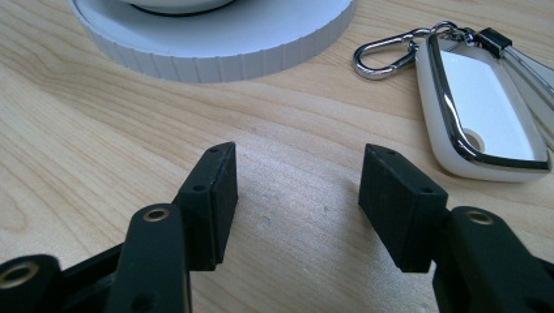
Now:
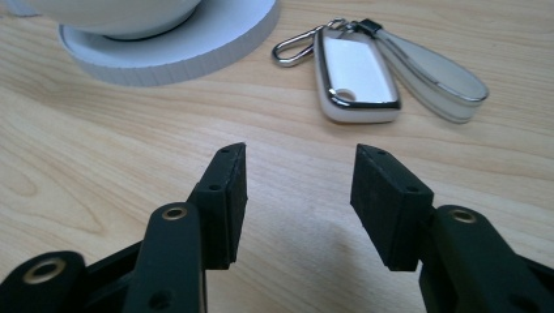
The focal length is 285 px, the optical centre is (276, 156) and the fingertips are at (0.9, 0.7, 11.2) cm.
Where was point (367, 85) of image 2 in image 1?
[497, 129]
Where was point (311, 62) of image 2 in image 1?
[406, 77]
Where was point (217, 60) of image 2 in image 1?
[283, 58]
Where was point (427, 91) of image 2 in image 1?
out of view
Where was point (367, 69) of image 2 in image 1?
[495, 104]
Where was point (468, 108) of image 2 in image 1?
out of view
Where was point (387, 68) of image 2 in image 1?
[525, 106]
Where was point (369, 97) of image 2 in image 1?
[500, 148]
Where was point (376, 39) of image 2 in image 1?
[502, 60]
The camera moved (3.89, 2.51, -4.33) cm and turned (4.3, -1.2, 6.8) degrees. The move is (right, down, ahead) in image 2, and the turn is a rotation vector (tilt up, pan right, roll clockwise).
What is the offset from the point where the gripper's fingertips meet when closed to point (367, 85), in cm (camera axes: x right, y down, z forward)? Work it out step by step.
In image 1: (497, 129)
Lens distortion: small
Without the rotation = (497, 129) rotated by (-4.3, 1.2, -6.8) degrees = (501, 124)
Parallax in x = 501 - 367 = 134 px
Pixels from centre = 501 - 276 = 225 px
Depth = (focal length × move right - pixels from centre × move ahead) / parallax = (285 × 3.89 - 225 × (-4.33)) / 134 = (1108.65 - (-974.25)) / 134 = 2082.9 / 134 = 15.5 cm
Right of the camera = (x - centre x) × depth / focal length = (367 - 276) × 15.5 / 285 = 4.9 cm
Down from the camera = (y - centre y) × depth / focal length = (85 - 156) × 15.5 / 285 = -3.9 cm
From the fingertips = (right, down, depth) - fingertips = (4.9, -3.9, 15.5) - (0.9, 0.7, 11.2) = (4.0, -4.6, 4.3) cm
Would closing now pinch that exact spot? no
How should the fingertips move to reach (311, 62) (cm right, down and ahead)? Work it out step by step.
In image 1: (406, 77)
Lens distortion: small
Without the rotation = (406, 77) rotated by (-4.3, 1.2, -6.8) degrees = (402, 84)
Parallax in x = 402 - 311 = 91 px
Pixels from centre = 402 - 276 = 126 px
Depth = (focal length × move right - pixels from centre × move ahead) / parallax = (285 × 3.89 - 126 × (-4.33)) / 91 = (1108.65 - (-545.58)) / 91 = 1654.23 / 91 = 18.2 cm
Right of the camera = (x - centre x) × depth / focal length = (311 - 276) × 18.2 / 285 = 2.2 cm
Down from the camera = (y - centre y) × depth / focal length = (62 - 156) × 18.2 / 285 = -6.0 cm
From the fingertips = (right, down, depth) - fingertips = (2.2, -6.0, 18.2) - (0.9, 0.7, 11.2) = (1.3, -6.7, 7.0) cm
Would closing now pinch that exact spot? no
